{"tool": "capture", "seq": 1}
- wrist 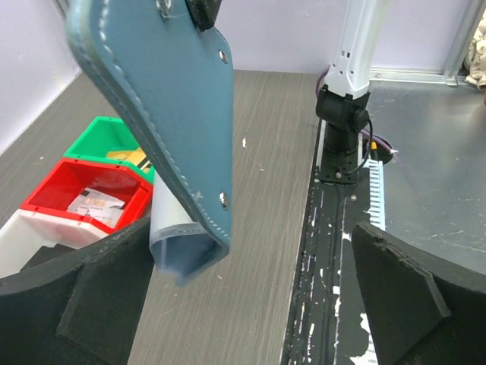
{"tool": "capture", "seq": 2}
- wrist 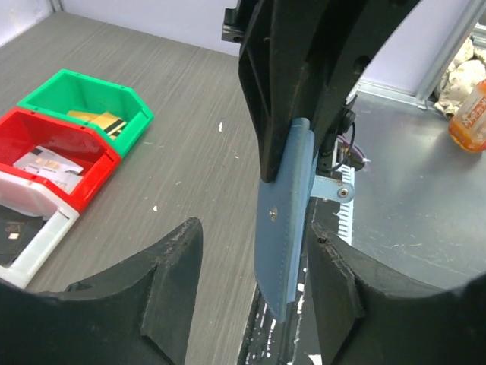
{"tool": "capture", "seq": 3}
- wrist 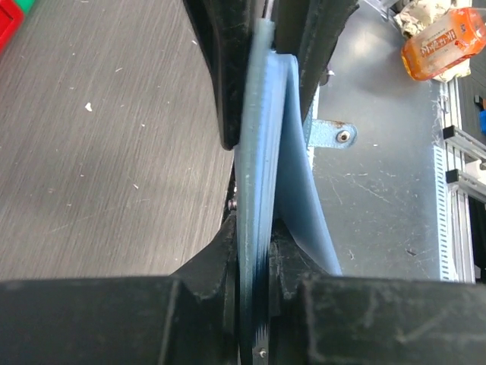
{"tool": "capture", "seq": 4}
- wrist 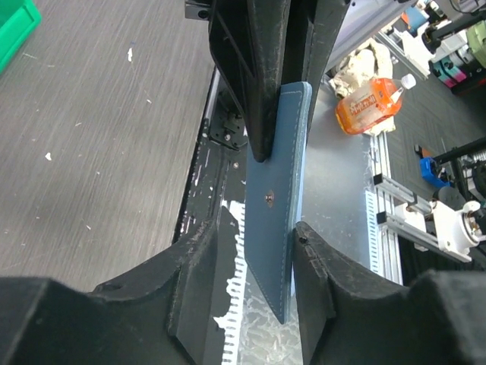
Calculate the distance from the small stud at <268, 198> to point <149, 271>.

approximately 0.080m

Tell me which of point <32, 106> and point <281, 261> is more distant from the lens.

point <32, 106>

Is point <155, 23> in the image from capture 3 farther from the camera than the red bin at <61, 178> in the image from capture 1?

no

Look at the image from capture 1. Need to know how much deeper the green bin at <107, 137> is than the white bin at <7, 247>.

approximately 0.175m

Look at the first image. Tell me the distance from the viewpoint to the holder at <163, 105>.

approximately 0.081m

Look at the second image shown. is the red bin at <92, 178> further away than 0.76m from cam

no

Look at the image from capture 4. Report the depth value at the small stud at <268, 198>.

approximately 0.156m

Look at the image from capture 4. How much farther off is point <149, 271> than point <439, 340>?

approximately 0.053m

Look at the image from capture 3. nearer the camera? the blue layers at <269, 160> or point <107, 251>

the blue layers at <269, 160>

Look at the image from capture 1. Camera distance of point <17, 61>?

approximately 0.815m

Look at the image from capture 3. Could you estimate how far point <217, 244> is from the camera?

approximately 0.109m

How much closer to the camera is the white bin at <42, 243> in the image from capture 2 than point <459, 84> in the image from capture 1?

0.318m

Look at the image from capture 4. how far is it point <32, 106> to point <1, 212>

approximately 0.149m

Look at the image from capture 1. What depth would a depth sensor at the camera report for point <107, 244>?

approximately 0.110m

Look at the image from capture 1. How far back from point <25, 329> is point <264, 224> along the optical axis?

approximately 0.505m

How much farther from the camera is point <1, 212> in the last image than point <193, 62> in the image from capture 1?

0.283m

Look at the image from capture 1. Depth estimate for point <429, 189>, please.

approximately 0.579m

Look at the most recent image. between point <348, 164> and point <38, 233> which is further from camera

point <348, 164>

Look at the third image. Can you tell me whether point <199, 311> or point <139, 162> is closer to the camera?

point <199, 311>

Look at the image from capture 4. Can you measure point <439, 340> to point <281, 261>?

approximately 0.113m

